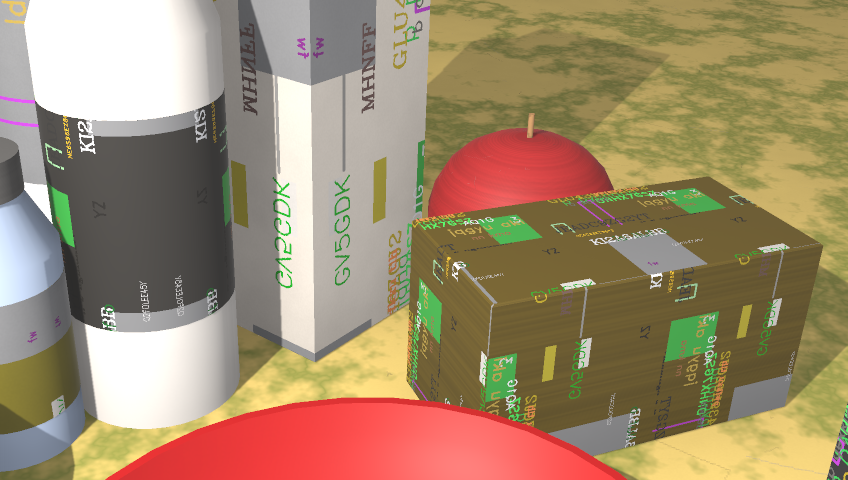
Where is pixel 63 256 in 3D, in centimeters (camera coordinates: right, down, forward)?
(-12.0, 0.6, 33.3)

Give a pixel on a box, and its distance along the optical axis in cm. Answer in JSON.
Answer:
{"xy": [610, 311], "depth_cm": 32.1}

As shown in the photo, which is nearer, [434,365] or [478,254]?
[478,254]

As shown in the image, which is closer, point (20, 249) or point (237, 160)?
point (20, 249)

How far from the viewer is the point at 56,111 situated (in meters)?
0.305

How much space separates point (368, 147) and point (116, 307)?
0.111 m

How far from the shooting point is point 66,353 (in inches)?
13.07

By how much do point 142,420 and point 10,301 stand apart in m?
0.069

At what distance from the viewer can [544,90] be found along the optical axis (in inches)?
28.26

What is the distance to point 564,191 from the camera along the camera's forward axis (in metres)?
0.393

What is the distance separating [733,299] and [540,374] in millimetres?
75

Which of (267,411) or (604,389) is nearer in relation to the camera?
(267,411)

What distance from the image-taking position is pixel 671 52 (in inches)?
32.34

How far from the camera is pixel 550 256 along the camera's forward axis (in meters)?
0.331

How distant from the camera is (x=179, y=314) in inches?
13.27

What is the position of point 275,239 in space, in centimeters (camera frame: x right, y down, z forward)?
(-5.7, 0.0, 38.2)

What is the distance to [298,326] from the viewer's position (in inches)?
15.41

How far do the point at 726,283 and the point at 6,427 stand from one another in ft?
0.794
